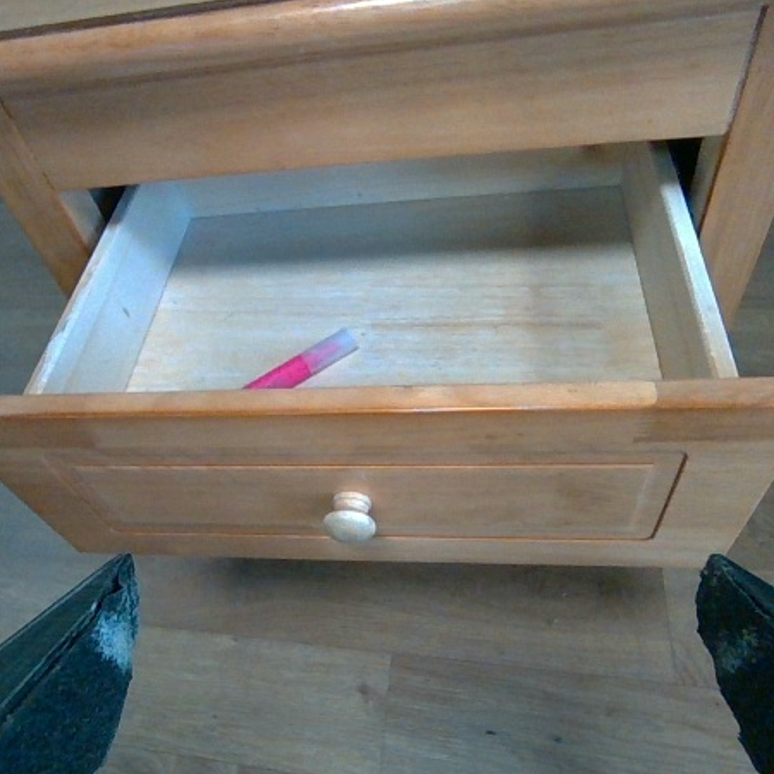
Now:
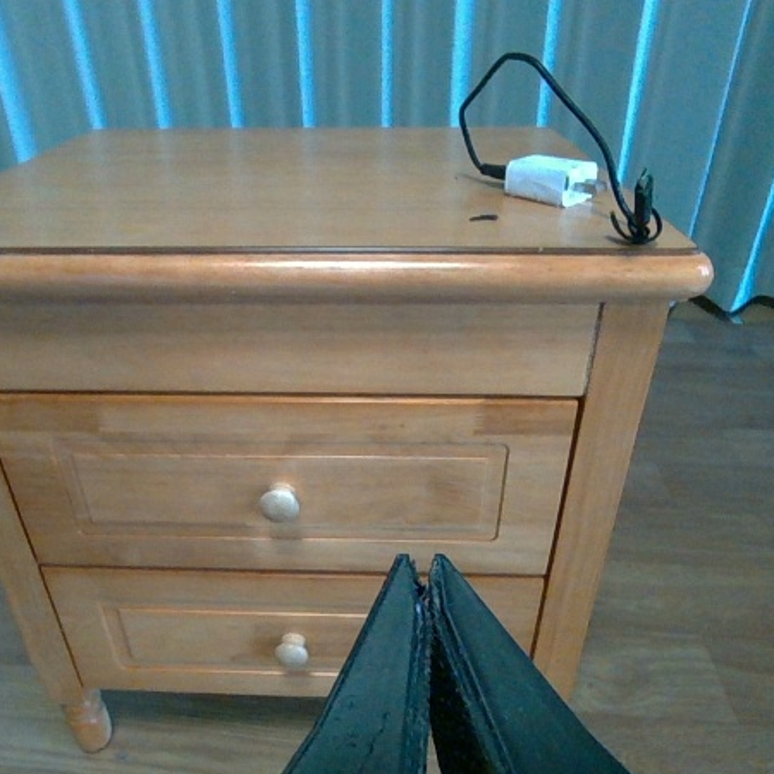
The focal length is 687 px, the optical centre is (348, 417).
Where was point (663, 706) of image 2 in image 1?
out of view
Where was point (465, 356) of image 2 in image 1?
[580, 99]
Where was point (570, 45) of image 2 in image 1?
out of view
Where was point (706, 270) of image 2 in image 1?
out of view
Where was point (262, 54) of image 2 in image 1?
out of view
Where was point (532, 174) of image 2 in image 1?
out of view
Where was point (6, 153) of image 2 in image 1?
out of view
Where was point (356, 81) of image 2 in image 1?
out of view
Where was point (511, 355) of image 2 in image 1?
[638, 91]
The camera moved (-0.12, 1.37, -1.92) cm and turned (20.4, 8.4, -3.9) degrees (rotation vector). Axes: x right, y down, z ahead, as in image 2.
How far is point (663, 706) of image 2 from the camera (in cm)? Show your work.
In image 1: out of view, so can't triangulate
Estimated depth ≈ 67.6 cm
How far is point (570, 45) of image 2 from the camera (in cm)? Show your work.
In image 1: out of view, so can't triangulate
Estimated depth ≈ 122.1 cm
